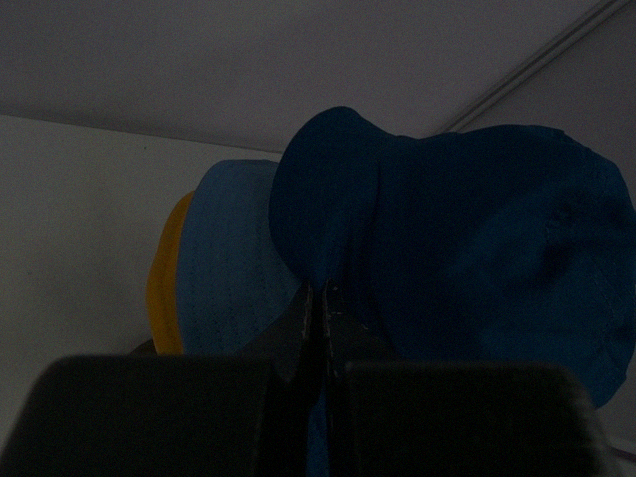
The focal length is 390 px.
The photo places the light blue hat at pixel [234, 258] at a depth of 6.5 inches.
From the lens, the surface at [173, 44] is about 19.8 inches away.
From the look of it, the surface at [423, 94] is 31.6 inches from the camera.
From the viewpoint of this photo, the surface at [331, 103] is 28.7 inches away.
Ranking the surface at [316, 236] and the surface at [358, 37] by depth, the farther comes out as the surface at [358, 37].
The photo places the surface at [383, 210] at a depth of 6.7 inches.
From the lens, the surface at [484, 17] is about 25.6 inches away.
